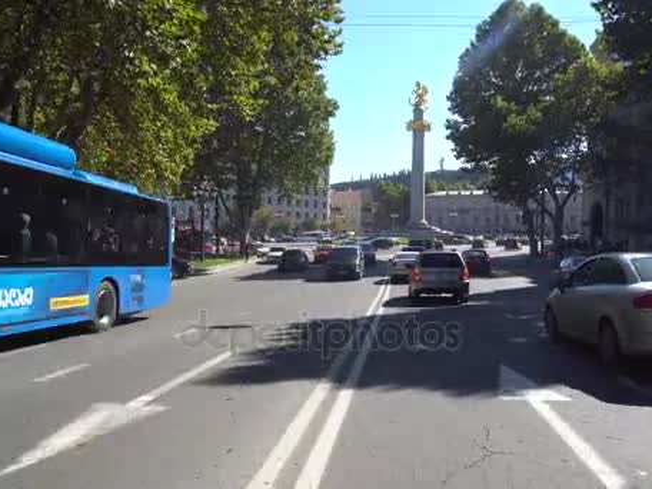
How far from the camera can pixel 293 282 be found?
3055 cm

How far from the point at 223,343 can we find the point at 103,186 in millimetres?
4142

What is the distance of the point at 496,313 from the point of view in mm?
17158

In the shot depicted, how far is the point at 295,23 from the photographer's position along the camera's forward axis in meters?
20.2

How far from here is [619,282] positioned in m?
9.37

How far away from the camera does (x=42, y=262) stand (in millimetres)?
11402

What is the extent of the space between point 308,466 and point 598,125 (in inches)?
1528

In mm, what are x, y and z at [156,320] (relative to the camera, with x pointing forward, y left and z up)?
(15534, 3661, -1653)

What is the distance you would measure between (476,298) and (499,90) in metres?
38.3

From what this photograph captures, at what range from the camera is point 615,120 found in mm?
40098

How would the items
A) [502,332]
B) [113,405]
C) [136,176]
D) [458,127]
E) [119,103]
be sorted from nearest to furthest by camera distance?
[113,405] → [502,332] → [119,103] → [136,176] → [458,127]

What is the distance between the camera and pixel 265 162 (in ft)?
175

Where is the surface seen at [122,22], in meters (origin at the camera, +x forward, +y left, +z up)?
(14.52, 4.12, 4.49)

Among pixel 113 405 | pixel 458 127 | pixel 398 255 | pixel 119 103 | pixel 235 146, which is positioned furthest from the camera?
pixel 458 127

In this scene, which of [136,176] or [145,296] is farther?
[136,176]

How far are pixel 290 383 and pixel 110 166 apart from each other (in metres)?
18.7

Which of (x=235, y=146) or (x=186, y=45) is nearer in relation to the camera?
(x=186, y=45)

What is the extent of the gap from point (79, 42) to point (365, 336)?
9514 millimetres

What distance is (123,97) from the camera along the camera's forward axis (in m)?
18.3

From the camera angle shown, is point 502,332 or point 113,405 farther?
point 502,332

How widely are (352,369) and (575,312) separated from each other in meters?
3.62

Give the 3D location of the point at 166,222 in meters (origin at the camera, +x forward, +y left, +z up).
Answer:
(16.77, 3.72, 0.52)

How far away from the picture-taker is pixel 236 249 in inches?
2935
